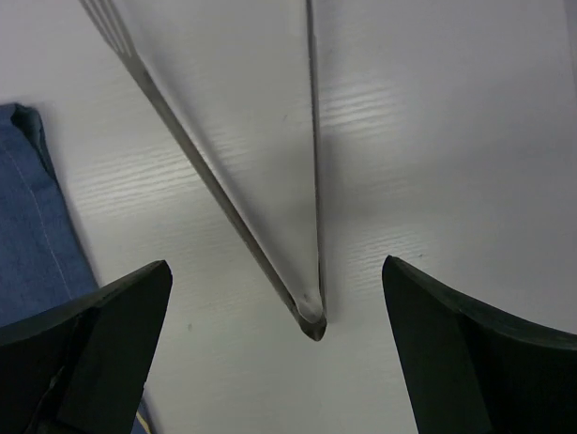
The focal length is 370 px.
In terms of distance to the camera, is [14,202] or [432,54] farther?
[14,202]

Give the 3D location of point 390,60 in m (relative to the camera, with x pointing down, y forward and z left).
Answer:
(-0.097, 0.230, -0.064)

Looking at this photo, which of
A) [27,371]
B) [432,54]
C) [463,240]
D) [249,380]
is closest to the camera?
[27,371]

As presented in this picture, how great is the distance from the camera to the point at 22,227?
0.868 feet

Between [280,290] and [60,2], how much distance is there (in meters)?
0.239

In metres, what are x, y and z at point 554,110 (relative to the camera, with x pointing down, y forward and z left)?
(-0.066, 0.229, -0.166)

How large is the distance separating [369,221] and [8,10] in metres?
0.274

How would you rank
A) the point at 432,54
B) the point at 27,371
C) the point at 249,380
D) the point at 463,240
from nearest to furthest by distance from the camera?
the point at 27,371, the point at 432,54, the point at 463,240, the point at 249,380

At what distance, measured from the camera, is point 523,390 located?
0.194ft

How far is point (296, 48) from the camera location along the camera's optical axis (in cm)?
23.3

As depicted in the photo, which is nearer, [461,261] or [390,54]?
[390,54]

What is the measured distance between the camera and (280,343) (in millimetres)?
272

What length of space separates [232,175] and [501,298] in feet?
0.667

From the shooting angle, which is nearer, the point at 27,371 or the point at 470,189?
the point at 27,371

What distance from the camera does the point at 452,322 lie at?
8.4cm

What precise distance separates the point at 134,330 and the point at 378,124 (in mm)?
188

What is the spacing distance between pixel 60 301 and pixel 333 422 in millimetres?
225

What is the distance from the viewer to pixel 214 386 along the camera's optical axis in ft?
0.929

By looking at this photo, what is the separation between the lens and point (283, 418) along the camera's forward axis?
284 millimetres

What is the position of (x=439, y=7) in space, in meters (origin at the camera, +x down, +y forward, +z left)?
(-0.127, 0.222, -0.092)

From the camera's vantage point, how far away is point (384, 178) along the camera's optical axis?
9.62 inches

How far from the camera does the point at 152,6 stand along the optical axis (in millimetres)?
234

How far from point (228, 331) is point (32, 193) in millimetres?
170
